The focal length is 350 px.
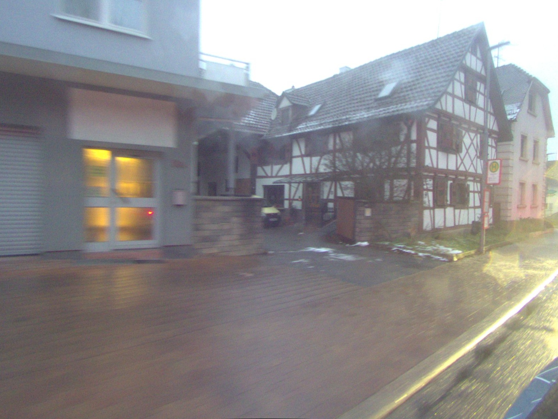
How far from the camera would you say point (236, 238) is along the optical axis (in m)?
8.26

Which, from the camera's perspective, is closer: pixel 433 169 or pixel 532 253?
pixel 532 253

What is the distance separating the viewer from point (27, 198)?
6.24m

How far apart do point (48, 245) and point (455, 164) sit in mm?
14604

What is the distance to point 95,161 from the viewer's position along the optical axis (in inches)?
262

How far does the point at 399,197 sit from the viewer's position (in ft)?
39.9

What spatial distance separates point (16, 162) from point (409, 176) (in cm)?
1215

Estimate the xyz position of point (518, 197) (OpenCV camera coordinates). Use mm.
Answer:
(13338, -658, 19723)

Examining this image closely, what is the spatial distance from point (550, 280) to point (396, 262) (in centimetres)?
308

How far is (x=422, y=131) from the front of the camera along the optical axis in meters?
13.1

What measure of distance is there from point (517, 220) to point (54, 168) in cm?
2187

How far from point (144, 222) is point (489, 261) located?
29.2 feet

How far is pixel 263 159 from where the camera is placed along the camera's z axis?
2099 cm

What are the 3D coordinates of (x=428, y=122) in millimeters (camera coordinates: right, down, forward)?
(5637, -3164, 13231)

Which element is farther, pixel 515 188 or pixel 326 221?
pixel 515 188

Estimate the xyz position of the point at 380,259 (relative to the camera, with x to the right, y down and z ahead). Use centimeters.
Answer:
(250, 119, 863)

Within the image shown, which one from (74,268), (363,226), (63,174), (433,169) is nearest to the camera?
(74,268)

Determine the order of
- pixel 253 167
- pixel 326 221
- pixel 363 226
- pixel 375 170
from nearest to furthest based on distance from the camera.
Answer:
1. pixel 363 226
2. pixel 375 170
3. pixel 326 221
4. pixel 253 167

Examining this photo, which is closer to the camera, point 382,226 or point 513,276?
point 513,276

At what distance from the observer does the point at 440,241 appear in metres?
11.5

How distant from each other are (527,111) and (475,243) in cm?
1263

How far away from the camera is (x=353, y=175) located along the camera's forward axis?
1269 cm

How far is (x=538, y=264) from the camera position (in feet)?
31.1
